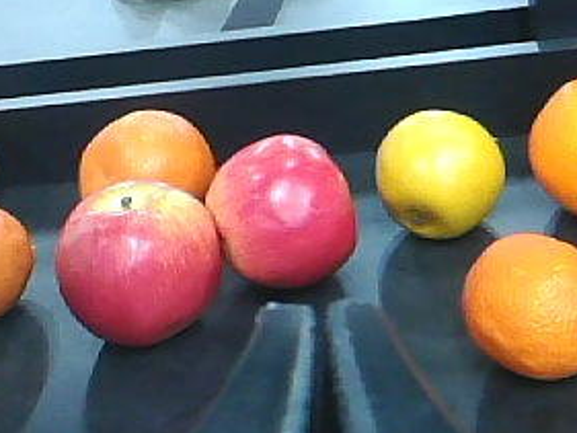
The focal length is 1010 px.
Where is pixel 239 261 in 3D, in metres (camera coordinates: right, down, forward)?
(-0.030, 0.027, 0.608)

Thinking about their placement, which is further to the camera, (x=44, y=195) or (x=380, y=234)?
(x=44, y=195)

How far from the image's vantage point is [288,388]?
0.319 feet

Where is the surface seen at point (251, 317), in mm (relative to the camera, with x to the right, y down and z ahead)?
(-23, 60, 622)

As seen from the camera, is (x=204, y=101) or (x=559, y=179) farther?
(x=204, y=101)

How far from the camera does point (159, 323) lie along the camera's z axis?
583 mm

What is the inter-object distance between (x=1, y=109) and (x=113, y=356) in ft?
0.919

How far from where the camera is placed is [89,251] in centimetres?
57.9

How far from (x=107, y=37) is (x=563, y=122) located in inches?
25.28

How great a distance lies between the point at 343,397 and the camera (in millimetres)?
97

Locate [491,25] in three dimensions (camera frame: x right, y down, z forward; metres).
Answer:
(0.173, -0.162, 0.860)

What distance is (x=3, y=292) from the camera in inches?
25.16

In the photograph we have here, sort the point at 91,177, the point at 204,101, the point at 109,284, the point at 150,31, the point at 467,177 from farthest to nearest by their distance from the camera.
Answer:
the point at 150,31 → the point at 204,101 → the point at 91,177 → the point at 467,177 → the point at 109,284

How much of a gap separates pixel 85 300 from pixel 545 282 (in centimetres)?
25.1

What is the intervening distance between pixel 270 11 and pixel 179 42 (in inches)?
9.94

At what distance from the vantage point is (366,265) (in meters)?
0.658

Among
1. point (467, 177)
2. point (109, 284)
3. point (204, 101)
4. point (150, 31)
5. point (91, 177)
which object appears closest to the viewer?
point (109, 284)

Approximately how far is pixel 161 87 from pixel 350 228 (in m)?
0.256

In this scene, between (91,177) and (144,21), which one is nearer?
(91,177)

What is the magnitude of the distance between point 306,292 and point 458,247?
0.346 feet

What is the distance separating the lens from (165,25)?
3.770 feet

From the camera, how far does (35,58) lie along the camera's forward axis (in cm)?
89.7

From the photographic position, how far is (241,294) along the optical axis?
64.3cm
